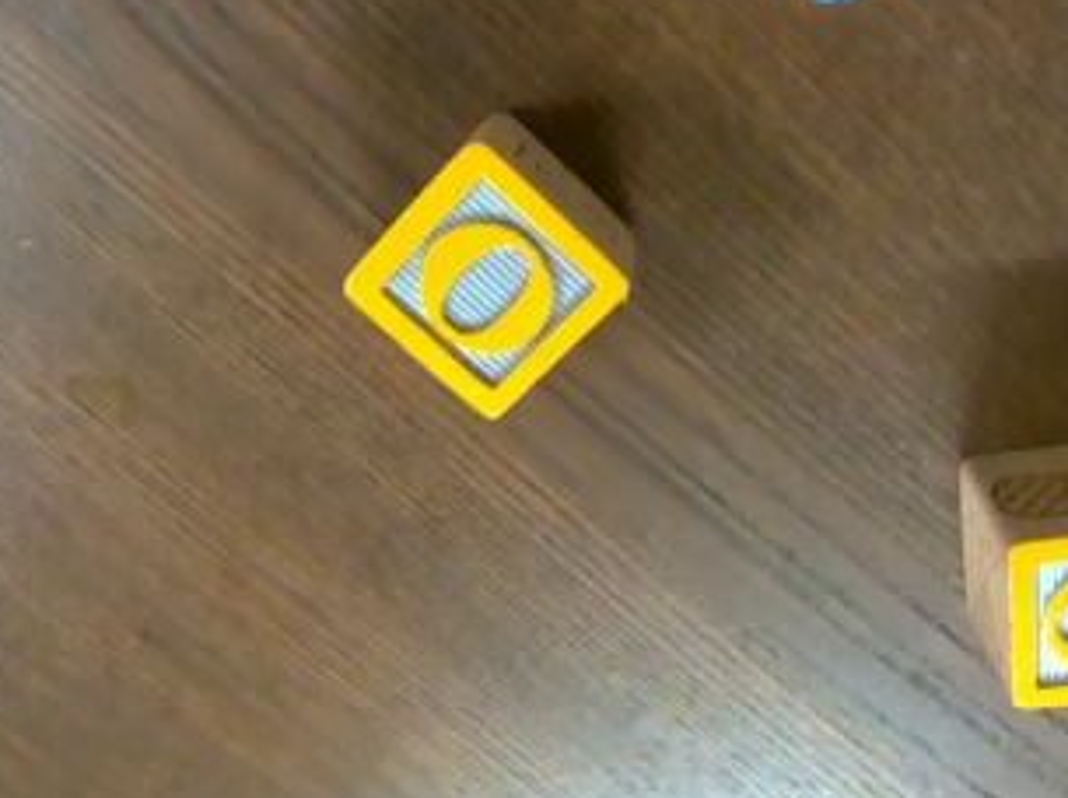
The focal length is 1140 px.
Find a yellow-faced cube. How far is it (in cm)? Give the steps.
Pixel: (491, 278)
Edges: (421, 198), (573, 342)
Span in pixels = √((573 − 421)² + (342 − 198)²) = 209 px
Actual span ≈ 3.0 cm
Depth = focal length × actual span ÷ span in pixels = 1140 × 3.0 ÷ 209 = 16.4 cm
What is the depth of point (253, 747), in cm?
24.1
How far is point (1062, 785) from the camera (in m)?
0.22
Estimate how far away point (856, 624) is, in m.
0.21
